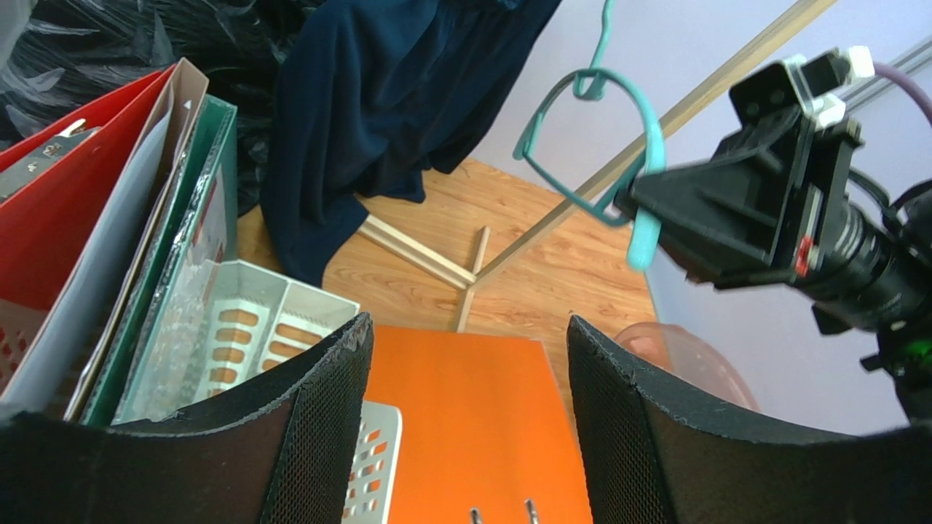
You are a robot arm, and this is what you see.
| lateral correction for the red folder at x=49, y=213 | Left |
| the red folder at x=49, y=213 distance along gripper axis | 11cm |
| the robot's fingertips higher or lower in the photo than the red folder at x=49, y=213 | Lower |
